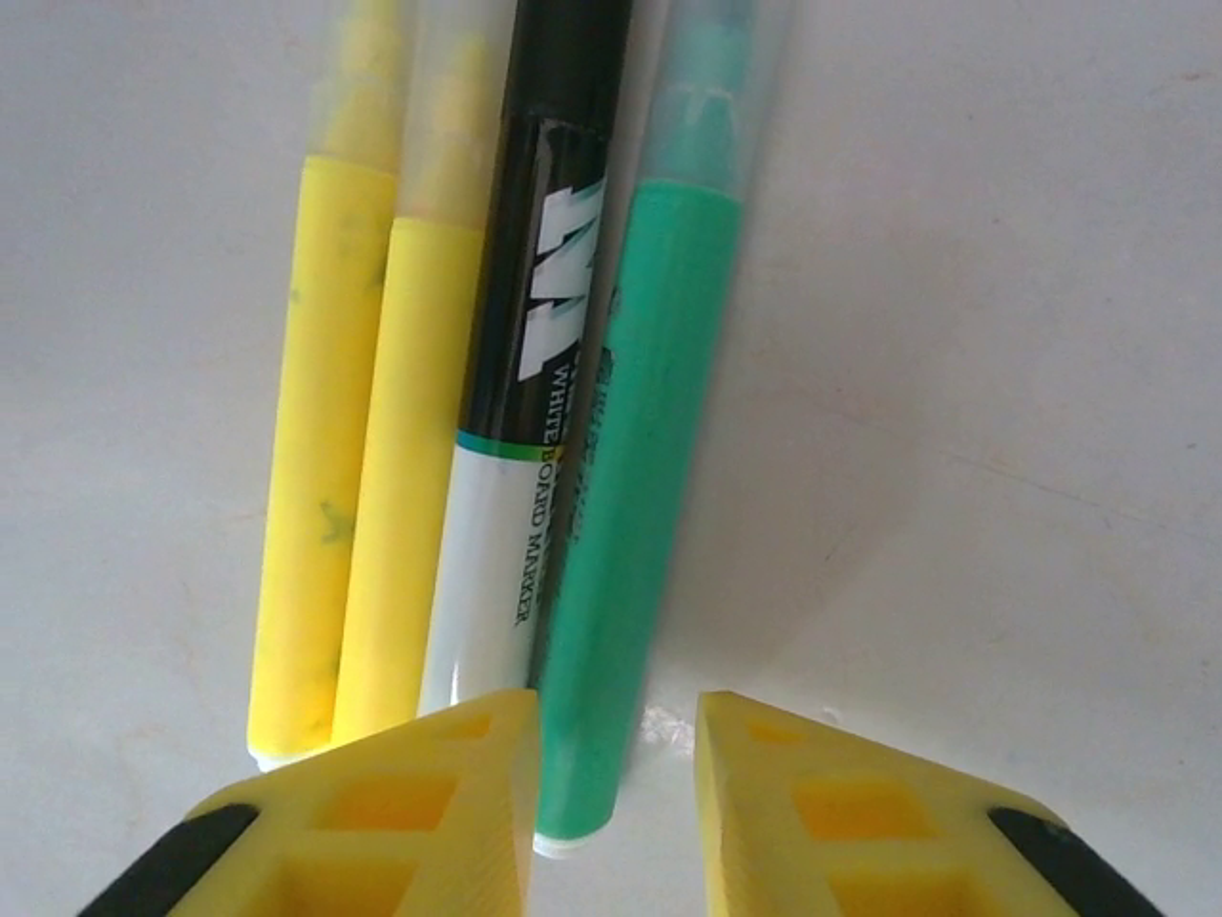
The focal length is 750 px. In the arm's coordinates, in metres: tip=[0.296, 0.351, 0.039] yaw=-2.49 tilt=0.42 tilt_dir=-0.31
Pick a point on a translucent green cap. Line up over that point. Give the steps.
Translucent green cap: at (722, 42)
Going straight down, the gripper lands at: (641, 682)
Gap right in the image ≈ 0.010 m
Gap up in the image ≈ 0.086 m
Image right, in the arm's axes = (cos(yaw), sin(yaw)) = (cos(-2.49), sin(-2.49)) = (-0.795, -0.606)
Image up, in the arm's axes = (-sin(yaw), cos(yaw)) = (0.606, -0.795)
Move = gap right × image right + gap up × image up = 0.010 × (-0.795, -0.606) + 0.086 × (0.606, -0.795) = (0.044, -0.074) m
New position = tip + move = (0.296, 0.351) + (0.044, -0.074) = (0.340, 0.277) m
Length of the move = √(0.044² + (-0.074)²) = 0.086 m
Already lined up (within 0.02 m)? 0.086 ≥ 0.02, so no
